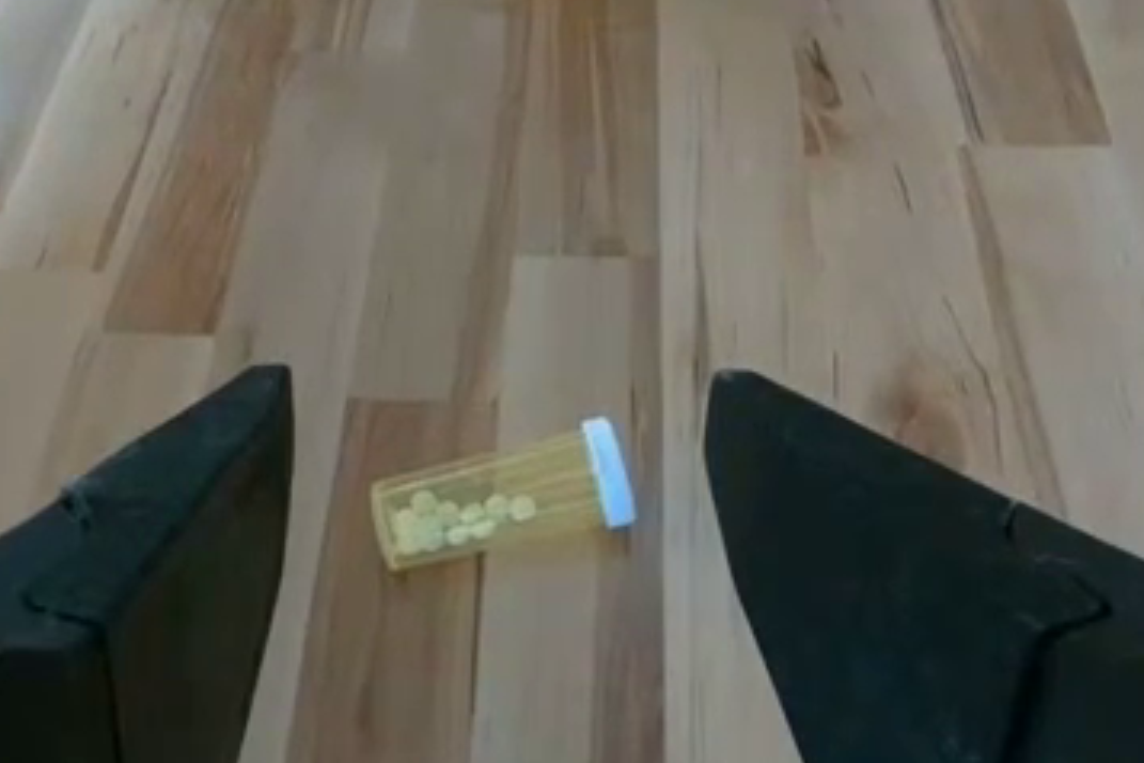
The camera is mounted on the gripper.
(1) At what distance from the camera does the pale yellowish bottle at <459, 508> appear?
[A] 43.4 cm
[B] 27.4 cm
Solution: B
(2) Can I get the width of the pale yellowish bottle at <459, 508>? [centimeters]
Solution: 2.2 cm
